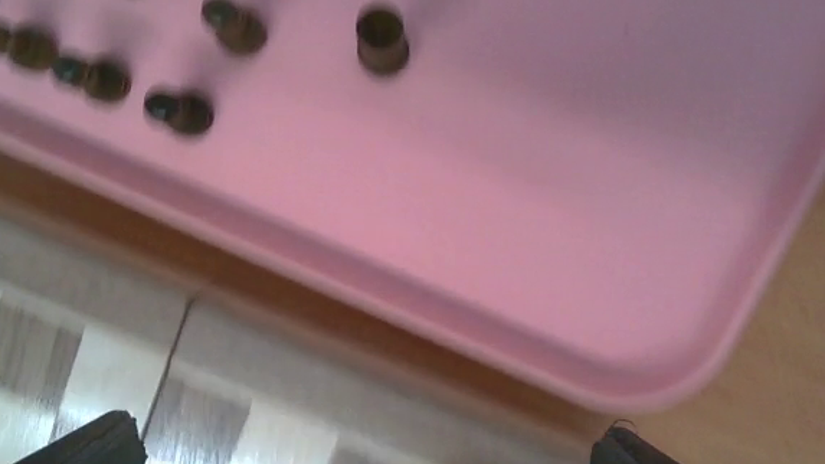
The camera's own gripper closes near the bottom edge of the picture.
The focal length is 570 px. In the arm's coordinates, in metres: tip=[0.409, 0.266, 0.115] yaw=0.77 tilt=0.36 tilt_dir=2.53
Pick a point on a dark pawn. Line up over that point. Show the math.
Dark pawn: at (238, 26)
Spot straight below the gripper: (394, 323)
Gap right in the picture ≈ -0.046 m
Gap up in the picture ≈ 0.093 m
Picture right, in the arm's axes = (cos(yaw), sin(yaw)) = (cos(0.77), sin(0.77)) = (0.718, 0.696)
Picture up, in the arm's axes = (-sin(yaw), cos(yaw)) = (-0.696, 0.718)
Move = gap right × picture right + gap up × picture up = -0.046 × (0.718, 0.696) + 0.093 × (-0.696, 0.718) = (-0.098, 0.035) m
Goal = tip + move = (0.409, 0.266) + (-0.098, 0.035) = (0.311, 0.301) m
Length of the move = √((-0.098)² + 0.035²) = 0.104 m
Lined up to begin with (within 0.02 m)? 0.104 ≥ 0.02, so no
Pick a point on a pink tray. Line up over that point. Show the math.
Pink tray: at (570, 196)
Spot straight below the gripper: (394, 323)
Gap right in the picture ≈ 0.058 m
Gap up in the picture ≈ 0.044 m
Picture right, in the arm's axes = (cos(yaw), sin(yaw)) = (cos(0.77), sin(0.77)) = (0.718, 0.696)
Picture up, in the arm's axes = (-sin(yaw), cos(yaw)) = (-0.696, 0.718)
Move = gap right × picture right + gap up × picture up = 0.058 × (0.718, 0.696) + 0.044 × (-0.696, 0.718) = (0.011, 0.072) m
Goal = tip + move = (0.409, 0.266) + (0.011, 0.072) = (0.420, 0.338) m
Length of the move = √(0.011² + 0.072²) = 0.073 m
Lined up to begin with (within 0.02 m)? 0.073 ≥ 0.02, so no
